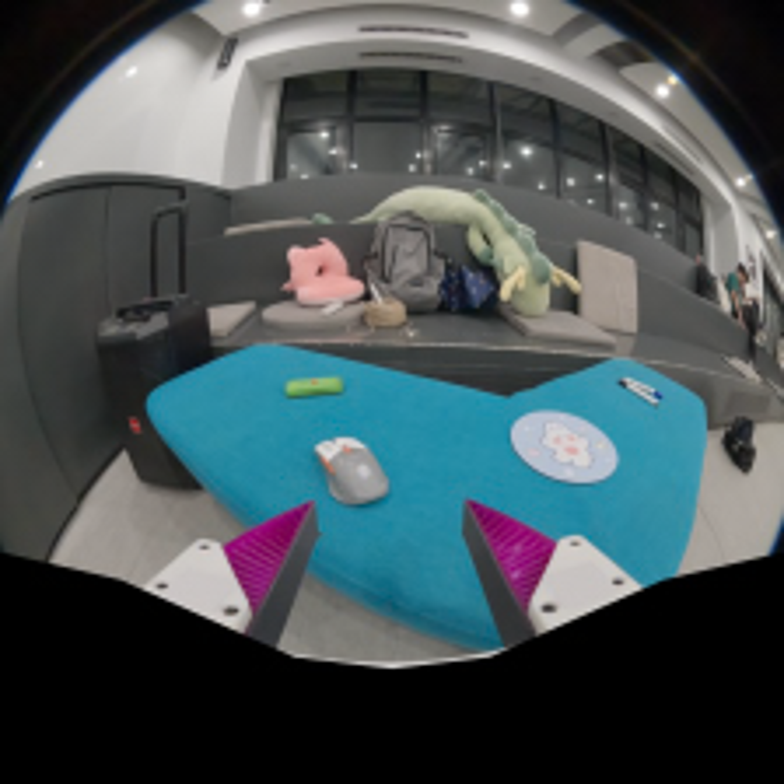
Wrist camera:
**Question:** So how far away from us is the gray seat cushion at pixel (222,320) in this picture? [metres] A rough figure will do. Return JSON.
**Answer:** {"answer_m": 1.05}

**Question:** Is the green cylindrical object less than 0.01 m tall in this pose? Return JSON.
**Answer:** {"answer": false}

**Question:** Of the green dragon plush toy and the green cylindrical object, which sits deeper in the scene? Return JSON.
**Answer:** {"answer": "green dragon plush toy"}

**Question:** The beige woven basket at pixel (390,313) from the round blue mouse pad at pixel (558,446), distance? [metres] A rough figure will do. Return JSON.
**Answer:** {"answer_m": 0.75}

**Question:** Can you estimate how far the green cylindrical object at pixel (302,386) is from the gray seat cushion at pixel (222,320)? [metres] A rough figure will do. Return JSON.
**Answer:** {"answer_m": 0.74}

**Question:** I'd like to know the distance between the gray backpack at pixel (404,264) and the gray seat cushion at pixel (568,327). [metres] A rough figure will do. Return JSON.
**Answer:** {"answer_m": 0.73}

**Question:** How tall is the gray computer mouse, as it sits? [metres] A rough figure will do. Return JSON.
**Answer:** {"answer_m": 0.04}

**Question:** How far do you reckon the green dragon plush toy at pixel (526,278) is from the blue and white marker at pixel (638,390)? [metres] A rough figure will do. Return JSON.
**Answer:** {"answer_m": 0.64}

